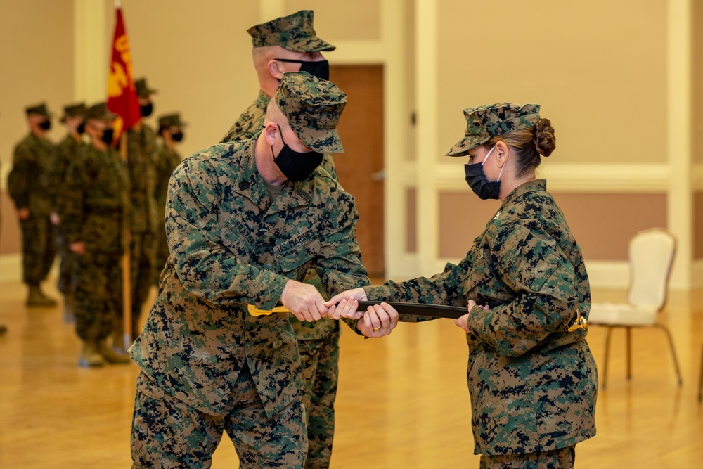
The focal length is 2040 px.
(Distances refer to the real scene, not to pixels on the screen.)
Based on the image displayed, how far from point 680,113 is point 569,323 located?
1621 cm

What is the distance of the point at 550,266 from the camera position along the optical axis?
5.23 meters

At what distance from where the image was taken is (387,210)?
2383 centimetres

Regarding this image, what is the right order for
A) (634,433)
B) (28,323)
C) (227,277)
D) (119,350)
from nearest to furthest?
(227,277) < (634,433) < (119,350) < (28,323)

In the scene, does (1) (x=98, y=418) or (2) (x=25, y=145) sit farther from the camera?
(2) (x=25, y=145)

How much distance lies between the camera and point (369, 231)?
963 inches

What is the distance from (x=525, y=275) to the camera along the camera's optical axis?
206 inches

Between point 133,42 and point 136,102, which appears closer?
point 136,102

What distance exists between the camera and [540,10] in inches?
864

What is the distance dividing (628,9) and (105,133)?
321 inches

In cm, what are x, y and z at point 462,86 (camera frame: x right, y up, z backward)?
(123, 163, -2253)

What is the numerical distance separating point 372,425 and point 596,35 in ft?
37.3

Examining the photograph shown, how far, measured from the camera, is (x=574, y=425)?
542cm

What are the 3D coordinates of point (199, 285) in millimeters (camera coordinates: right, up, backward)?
(-396, -132, -5297)

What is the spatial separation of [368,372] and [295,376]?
316 inches

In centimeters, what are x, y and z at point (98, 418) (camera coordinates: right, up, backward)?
(-142, -103, -1148)

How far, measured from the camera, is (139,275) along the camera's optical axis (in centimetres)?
1542

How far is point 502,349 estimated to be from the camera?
17.6 feet

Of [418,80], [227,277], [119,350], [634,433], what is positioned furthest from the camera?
[418,80]

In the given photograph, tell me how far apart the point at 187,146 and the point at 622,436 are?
1533 centimetres

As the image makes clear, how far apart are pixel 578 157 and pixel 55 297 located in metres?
5.80

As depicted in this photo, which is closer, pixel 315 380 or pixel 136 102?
pixel 315 380

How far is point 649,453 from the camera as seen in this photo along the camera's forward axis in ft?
32.7
